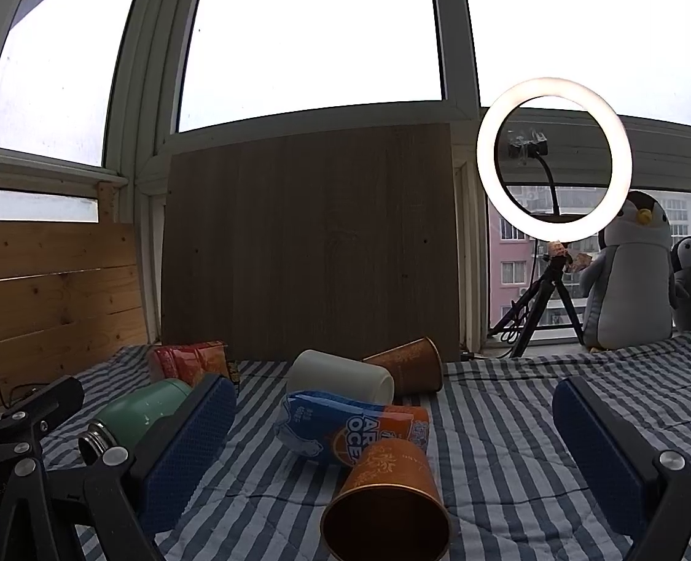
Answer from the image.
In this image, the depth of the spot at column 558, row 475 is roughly 24.3 cm.
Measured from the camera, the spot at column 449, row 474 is 27.8 cm away.
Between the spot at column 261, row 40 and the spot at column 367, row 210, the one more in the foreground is the spot at column 367, row 210.
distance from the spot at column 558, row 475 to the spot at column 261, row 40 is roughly 89.8 cm
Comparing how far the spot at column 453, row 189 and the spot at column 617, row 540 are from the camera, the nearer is the spot at column 617, row 540.
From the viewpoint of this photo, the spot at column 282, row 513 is 24.1 cm away.
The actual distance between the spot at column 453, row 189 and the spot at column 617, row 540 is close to 53.2 cm.
